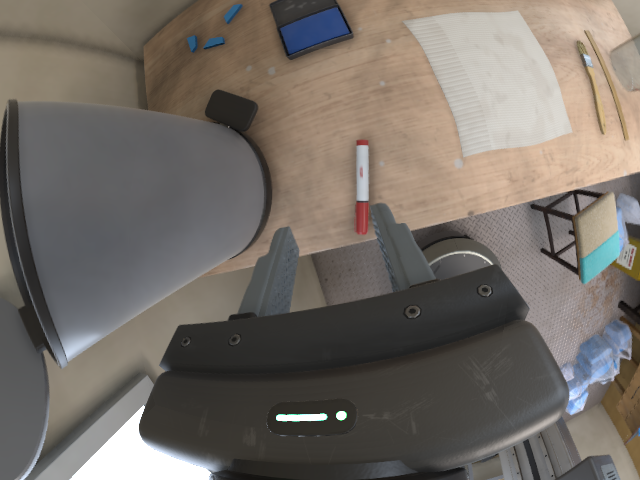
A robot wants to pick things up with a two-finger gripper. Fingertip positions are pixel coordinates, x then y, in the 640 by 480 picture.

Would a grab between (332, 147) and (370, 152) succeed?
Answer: No

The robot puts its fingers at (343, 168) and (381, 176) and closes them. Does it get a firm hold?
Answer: Yes

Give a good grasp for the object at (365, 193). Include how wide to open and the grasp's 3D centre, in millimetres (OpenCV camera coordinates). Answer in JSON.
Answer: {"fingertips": [[350, 186], [375, 186]], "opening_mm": 37, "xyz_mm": [62, -77, 341]}

